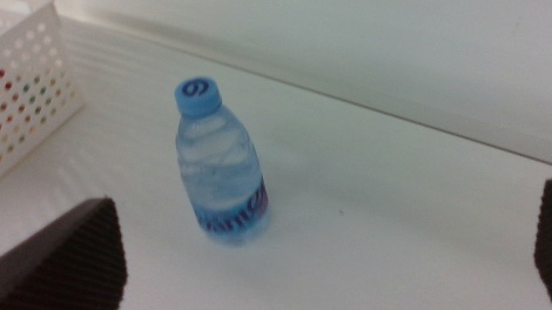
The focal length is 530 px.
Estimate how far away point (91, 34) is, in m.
0.761
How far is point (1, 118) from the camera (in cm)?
55.3
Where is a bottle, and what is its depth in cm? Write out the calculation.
Position in the image: (217, 157)
Edges: (181, 171), (254, 149)
Apparent span = sqrt((254 - 181)**2 + (171 - 149)**2) = 76 px
Actual span ~ 6.2 cm
Depth = focal length * actual span / apparent span = 530 * 6.2 / 76 = 43.2 cm
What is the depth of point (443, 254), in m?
0.465
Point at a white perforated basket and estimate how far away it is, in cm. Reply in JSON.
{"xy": [6, 88], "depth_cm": 55.9}
